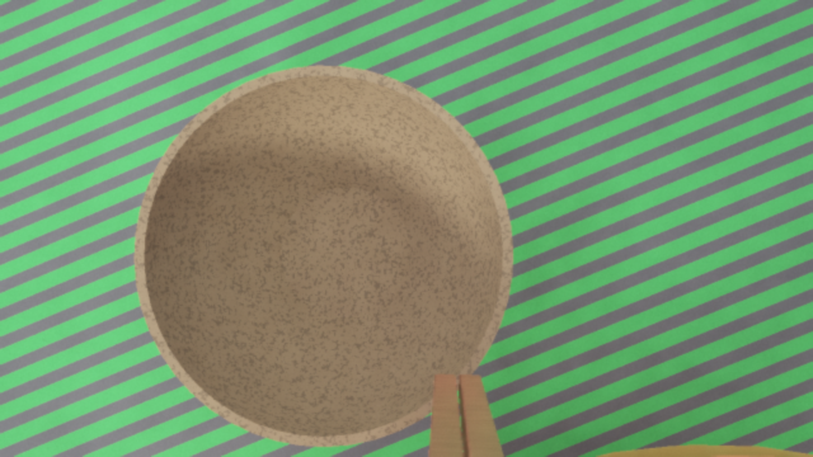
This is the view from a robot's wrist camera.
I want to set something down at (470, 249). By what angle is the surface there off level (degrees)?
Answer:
about 60 degrees
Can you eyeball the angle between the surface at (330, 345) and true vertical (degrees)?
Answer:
about 44 degrees
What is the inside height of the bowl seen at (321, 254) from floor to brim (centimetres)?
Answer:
about 4.6 cm
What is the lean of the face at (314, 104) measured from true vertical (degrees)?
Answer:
about 21 degrees
